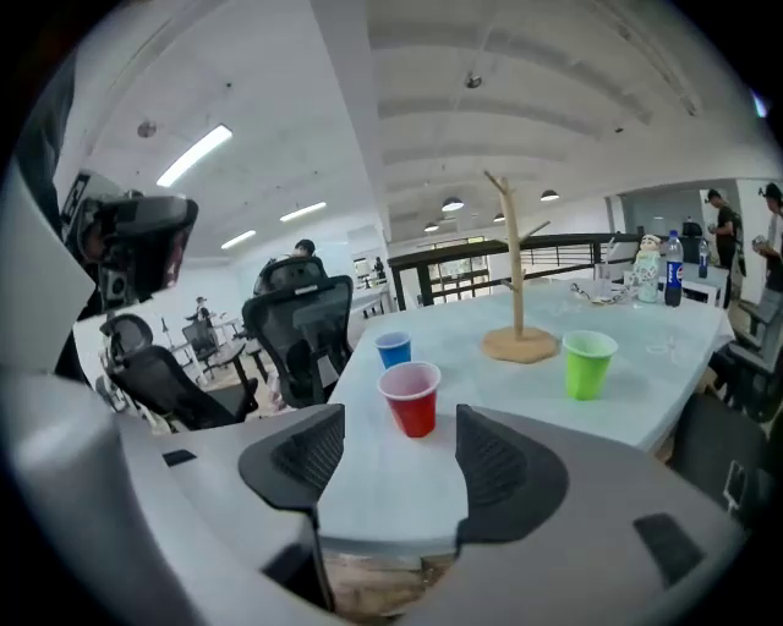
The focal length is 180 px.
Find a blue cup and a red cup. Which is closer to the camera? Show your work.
Blue cup: at (393, 346), depth: about 34.3 cm
Red cup: at (409, 385), depth: about 25.2 cm
Comparison: 25.2 < 34.3
Answer: red cup
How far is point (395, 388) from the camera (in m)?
0.244
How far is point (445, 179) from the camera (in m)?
4.550
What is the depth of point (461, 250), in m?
0.970
